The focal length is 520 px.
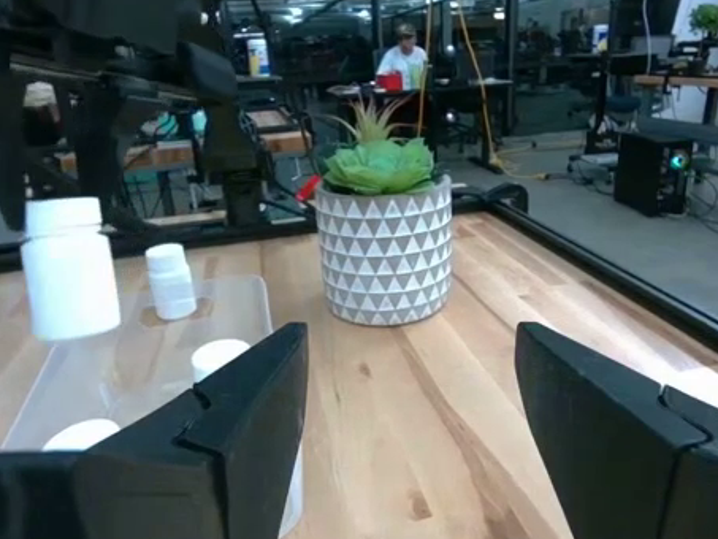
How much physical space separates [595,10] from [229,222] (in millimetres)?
4449

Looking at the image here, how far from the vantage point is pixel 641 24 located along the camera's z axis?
3.428 meters

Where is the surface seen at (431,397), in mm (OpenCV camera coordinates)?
(55, 95, 384)

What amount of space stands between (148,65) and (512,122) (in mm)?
4463

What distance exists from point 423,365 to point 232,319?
0.685 feet

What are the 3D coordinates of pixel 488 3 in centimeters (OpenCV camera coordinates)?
(102.4, -208.8, 398.3)

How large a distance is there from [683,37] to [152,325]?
4066 millimetres

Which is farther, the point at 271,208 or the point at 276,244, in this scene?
the point at 271,208

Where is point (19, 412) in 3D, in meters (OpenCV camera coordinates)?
(-0.257, 0.109, 0.396)

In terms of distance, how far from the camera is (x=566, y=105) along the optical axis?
4364mm

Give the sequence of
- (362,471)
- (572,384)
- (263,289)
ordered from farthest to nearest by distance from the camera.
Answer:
(263,289) > (362,471) > (572,384)

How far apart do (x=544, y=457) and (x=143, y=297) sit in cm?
56.6

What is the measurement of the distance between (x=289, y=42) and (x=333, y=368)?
13.051ft

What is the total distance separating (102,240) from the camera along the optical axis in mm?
272

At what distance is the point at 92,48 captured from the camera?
0.258m

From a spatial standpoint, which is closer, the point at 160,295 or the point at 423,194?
the point at 423,194

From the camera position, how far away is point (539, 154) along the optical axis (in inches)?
187.32

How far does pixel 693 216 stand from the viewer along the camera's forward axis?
3.148 metres

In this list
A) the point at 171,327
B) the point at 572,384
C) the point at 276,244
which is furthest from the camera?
the point at 276,244

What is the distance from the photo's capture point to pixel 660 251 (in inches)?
105.08

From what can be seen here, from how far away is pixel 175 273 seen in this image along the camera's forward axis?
52.0 centimetres

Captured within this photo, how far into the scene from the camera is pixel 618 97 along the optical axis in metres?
3.778

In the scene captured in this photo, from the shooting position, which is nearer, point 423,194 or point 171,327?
point 423,194
